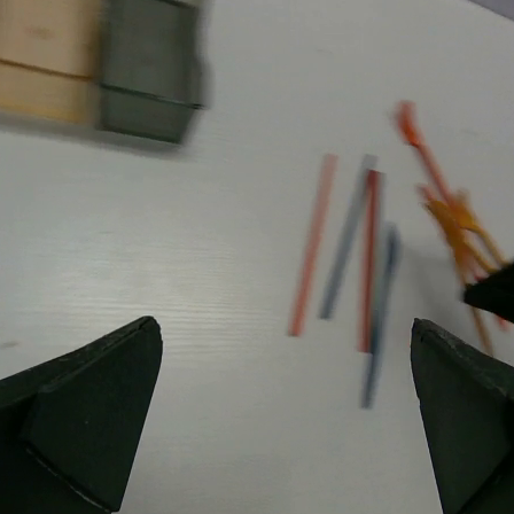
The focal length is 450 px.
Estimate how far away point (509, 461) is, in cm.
7.7
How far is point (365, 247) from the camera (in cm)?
44.4
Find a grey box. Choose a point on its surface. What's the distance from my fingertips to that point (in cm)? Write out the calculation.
Where the fingertips would meet: at (283, 329), depth ≈ 14.9 cm
Grey box: at (149, 68), depth ≈ 39.1 cm
Forward = object depth - fingertip depth = 39.1 - 14.9 = 24.2 cm
Right of the fingertips ≈ -12.6 cm
Down from the fingertips ≈ -20.1 cm
Total distance = √(forward² + right² + down²) = √(24.2² + (-12.6)² + (-20.1)²) = 33.9 cm
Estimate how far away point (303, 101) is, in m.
0.46
